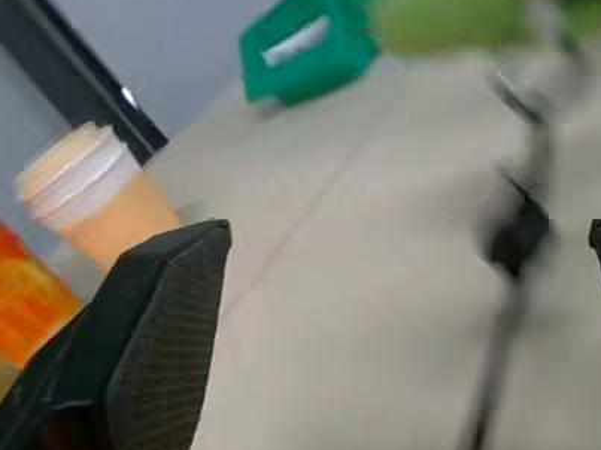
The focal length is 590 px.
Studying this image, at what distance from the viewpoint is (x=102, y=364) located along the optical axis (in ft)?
0.209

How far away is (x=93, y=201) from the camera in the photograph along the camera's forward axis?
0.367 meters

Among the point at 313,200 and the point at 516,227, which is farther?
the point at 313,200

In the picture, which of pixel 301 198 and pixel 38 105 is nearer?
pixel 301 198

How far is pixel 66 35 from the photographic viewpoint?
91.1 cm

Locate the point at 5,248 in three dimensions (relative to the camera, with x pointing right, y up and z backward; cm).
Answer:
(-16.8, -1.3, -35.3)

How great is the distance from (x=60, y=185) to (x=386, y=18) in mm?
261

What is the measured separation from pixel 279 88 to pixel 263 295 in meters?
0.268

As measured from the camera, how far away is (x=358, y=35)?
1.629 ft

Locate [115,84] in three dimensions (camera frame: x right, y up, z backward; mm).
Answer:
(-292, 225, -956)

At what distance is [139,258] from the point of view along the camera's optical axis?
0.263 feet

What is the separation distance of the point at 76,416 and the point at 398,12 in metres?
0.134

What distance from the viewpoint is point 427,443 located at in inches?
6.79

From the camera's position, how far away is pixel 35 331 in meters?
0.348

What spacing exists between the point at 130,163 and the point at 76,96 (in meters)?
0.641

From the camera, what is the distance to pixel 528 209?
138mm

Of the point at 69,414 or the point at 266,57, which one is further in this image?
the point at 266,57
